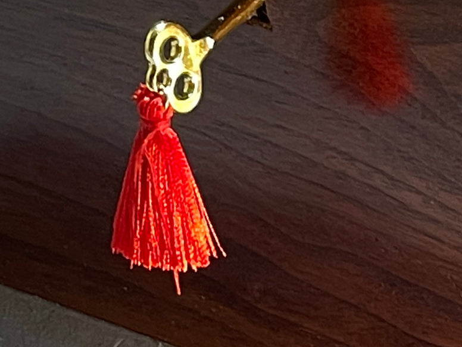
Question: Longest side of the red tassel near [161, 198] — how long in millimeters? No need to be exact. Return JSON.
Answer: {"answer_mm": 41}

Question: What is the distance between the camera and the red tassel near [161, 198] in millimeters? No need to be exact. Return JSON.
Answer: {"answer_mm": 338}

